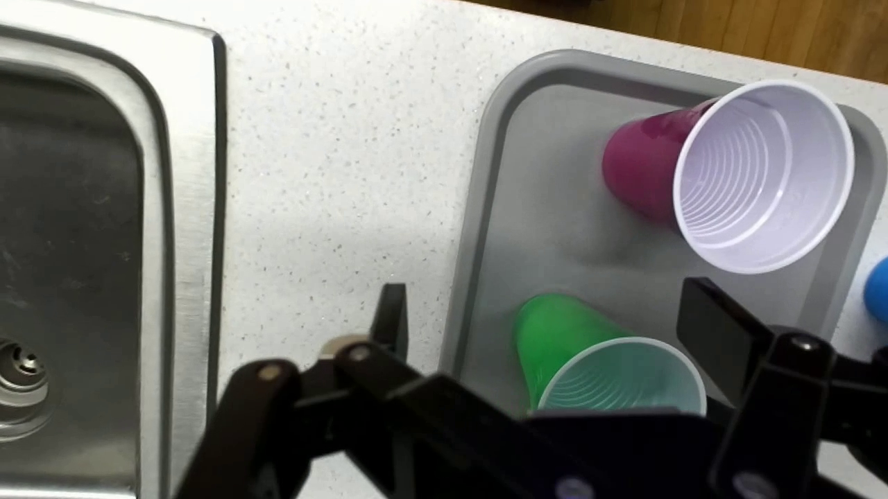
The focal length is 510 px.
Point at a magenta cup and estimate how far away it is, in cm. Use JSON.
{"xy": [729, 167], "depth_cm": 31.1}
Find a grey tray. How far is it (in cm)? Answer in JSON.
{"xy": [553, 236], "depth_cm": 35.9}
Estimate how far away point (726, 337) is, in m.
0.135
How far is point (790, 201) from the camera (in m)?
0.270
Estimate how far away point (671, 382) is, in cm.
27.5
